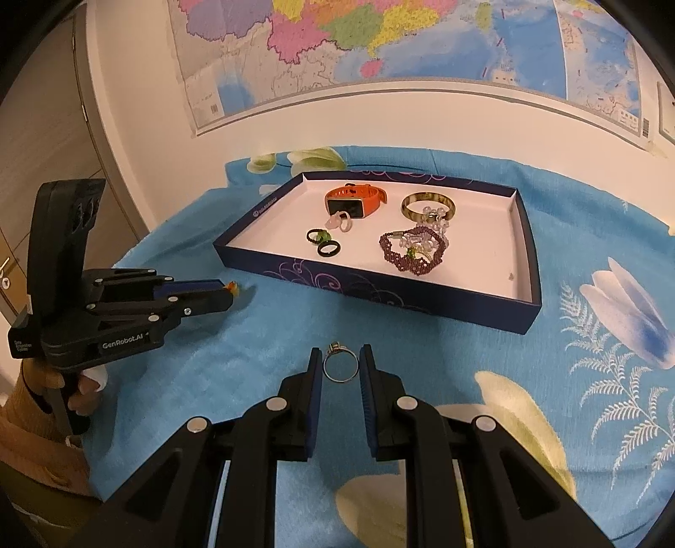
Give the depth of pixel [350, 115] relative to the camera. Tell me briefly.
Its depth is about 34.0 cm.
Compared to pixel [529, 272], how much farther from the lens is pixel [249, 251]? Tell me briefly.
Roughly 6.1 cm farther from the camera.
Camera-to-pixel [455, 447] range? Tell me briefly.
I'd say 6.5 cm.
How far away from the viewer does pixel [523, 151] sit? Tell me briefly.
Maybe 24.5 cm.
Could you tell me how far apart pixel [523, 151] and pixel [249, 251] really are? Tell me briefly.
I'd say 36.4 cm.
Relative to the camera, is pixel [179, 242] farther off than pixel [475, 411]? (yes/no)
Yes.
